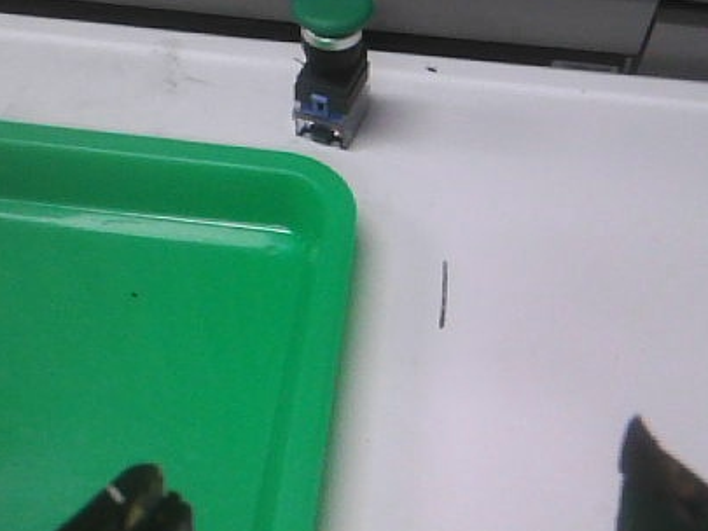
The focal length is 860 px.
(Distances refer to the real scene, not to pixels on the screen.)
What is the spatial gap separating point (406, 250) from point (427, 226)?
1.9cm

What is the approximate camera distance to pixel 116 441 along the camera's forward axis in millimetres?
340

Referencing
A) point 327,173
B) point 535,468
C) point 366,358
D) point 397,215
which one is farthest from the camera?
point 397,215

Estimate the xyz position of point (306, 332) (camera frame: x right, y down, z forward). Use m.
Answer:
(-0.019, 0.027, 0.345)

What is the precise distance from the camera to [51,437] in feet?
1.116

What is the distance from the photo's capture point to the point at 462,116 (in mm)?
465

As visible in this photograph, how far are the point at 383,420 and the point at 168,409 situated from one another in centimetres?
8.7

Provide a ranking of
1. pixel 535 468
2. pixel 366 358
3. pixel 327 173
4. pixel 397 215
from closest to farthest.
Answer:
pixel 535 468
pixel 366 358
pixel 327 173
pixel 397 215

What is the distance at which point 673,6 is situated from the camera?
1.519 feet

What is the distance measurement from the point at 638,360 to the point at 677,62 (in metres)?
0.208

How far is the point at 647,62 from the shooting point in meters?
0.496

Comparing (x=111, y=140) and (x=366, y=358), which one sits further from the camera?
(x=111, y=140)

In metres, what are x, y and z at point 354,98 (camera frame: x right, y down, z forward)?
(0.000, -0.083, 0.432)

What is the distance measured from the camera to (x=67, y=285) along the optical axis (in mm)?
385

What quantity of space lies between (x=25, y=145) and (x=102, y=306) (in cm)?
8.3

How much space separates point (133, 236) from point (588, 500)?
0.231 m

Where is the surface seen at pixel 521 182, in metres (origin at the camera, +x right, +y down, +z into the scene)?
(0.085, -0.042, 0.437)

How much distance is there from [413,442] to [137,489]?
0.252 m

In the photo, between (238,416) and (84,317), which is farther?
(84,317)

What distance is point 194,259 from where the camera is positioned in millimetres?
397

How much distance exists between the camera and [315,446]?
31.0 cm

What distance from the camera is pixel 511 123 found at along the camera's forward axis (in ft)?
1.522

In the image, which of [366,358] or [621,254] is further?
[621,254]
